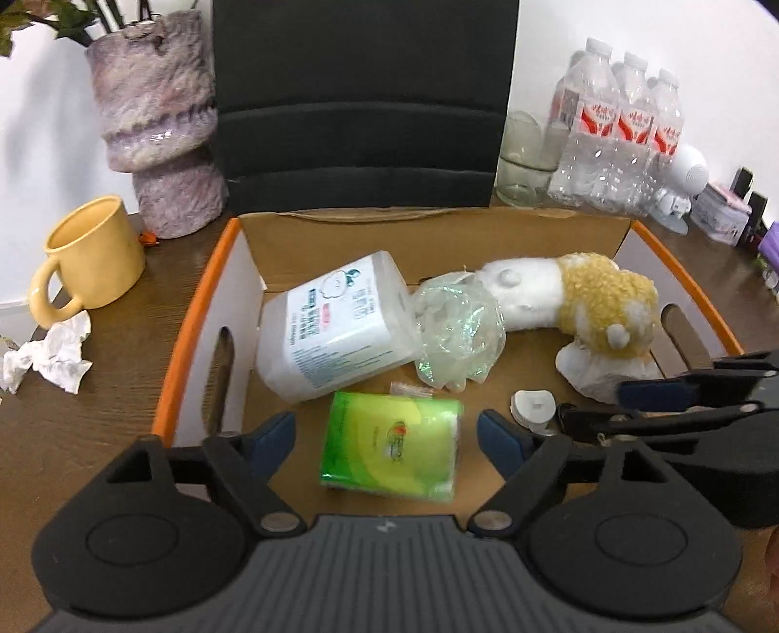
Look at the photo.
<question>To land on the small white lid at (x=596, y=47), should the green tissue pack move up or down on screen?</question>
<answer>up</answer>
<question>Can you confirm whether the green tissue pack is wider than 6 inches?</question>
<answer>No</answer>
<question>To get to the green tissue pack, which way along the depth axis does the small white lid move, closer to the camera or farther from it?</question>
<answer>closer</answer>
<question>As the image shows it, is the small white lid left or right of the cardboard box at (x=266, y=253)?</question>
<answer>right</answer>
<question>If a person carried the cardboard box at (x=266, y=253) to the green tissue pack, would they be moving it farther from the camera or closer to the camera?</question>
<answer>closer</answer>
